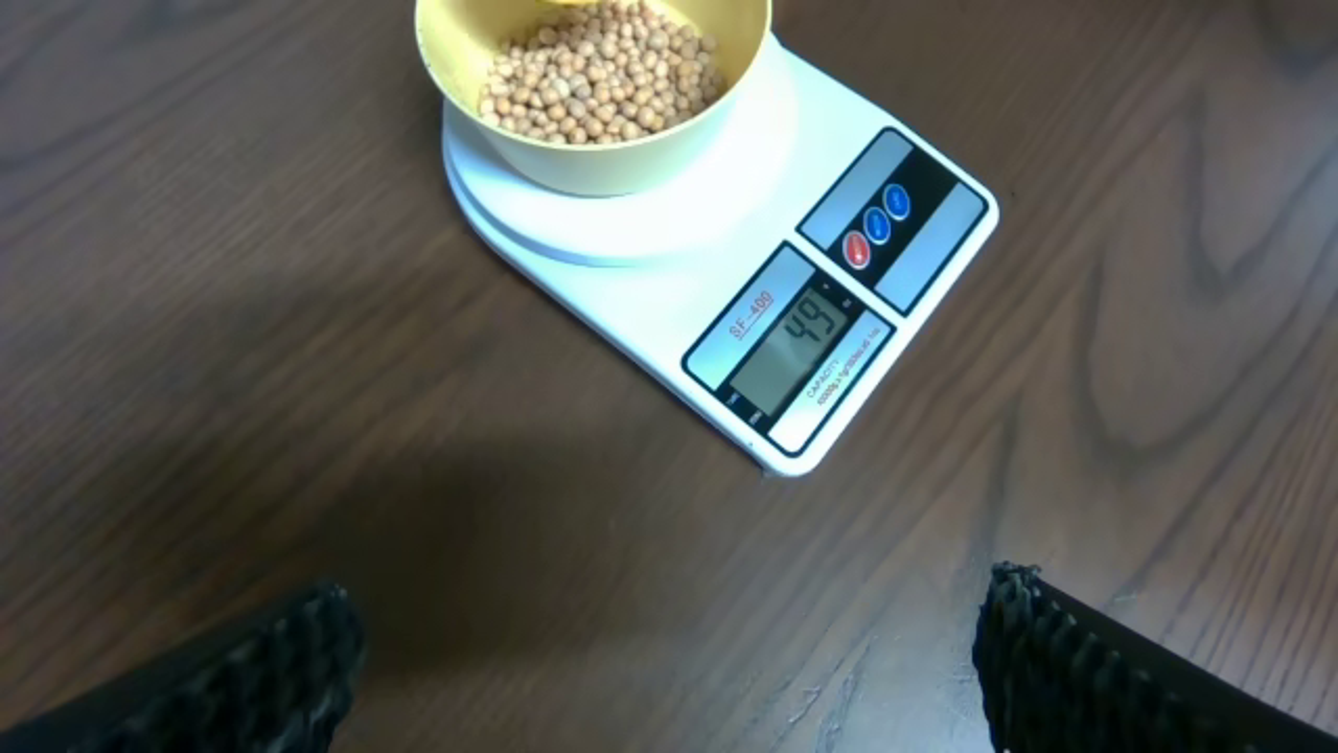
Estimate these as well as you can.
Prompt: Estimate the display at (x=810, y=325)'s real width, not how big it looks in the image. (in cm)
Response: It measures about 1.9 cm.

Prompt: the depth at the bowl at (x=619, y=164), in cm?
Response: That's 21.9 cm.

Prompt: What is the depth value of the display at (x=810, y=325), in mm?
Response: About 256 mm.

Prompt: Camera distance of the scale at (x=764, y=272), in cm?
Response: 26.0 cm.

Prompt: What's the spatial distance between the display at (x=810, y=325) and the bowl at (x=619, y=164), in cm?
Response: approx 9.2 cm

